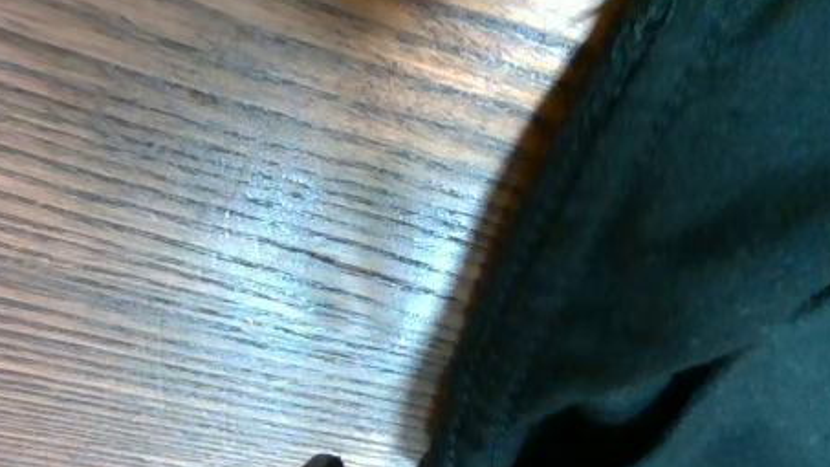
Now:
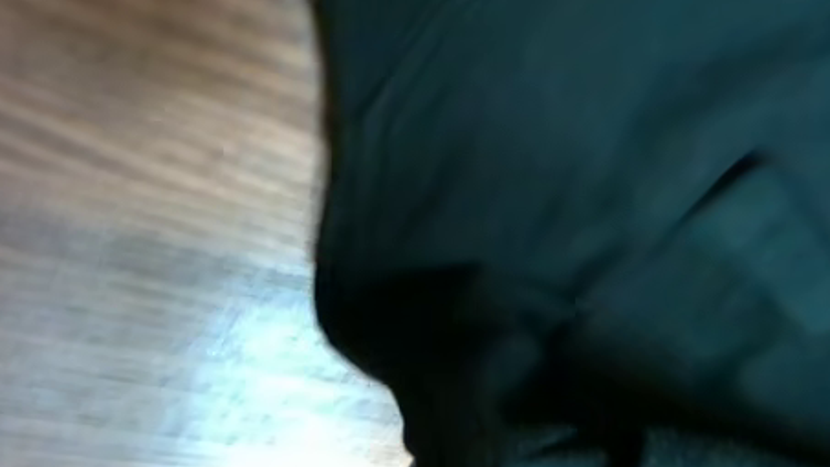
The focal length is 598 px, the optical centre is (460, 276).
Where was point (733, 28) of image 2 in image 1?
out of view
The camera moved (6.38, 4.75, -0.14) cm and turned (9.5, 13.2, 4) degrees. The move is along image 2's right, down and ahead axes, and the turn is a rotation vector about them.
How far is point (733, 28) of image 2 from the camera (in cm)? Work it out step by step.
Same point in image 1: out of view, so can't triangulate
Estimated depth ≈ 12.7 cm
